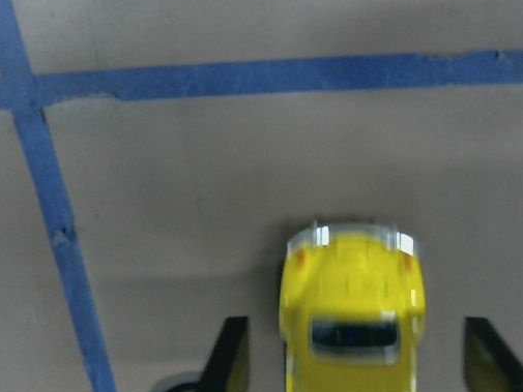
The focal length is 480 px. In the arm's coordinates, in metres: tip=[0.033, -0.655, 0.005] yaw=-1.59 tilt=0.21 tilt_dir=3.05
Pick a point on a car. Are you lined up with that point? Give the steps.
Car: at (351, 290)
Where the gripper would land: (353, 339)
Error right in the image ≈ -0.002 m
Error up in the image ≈ 0.028 m
Image right, in the arm's axes = (cos(yaw), sin(yaw)) = (cos(-1.59), sin(-1.59)) = (-0.019, -1.000)
Image up, in the arm's axes = (-sin(yaw), cos(yaw)) = (1.000, -0.019)
Move = error right * image right + error up * image up = -0.002 * (-0.019, -1.000) + 0.028 * (1.000, -0.019) = (0.028, 0.001) m
Goal = tip + move = (0.033, -0.655) + (0.028, 0.001) = (0.061, -0.654) m
Distance to move = sqrt(0.028^2 + 0.001^2) = 0.028 m
Lined up (within 0.02 m)? 0.028 >= 0.02, so no
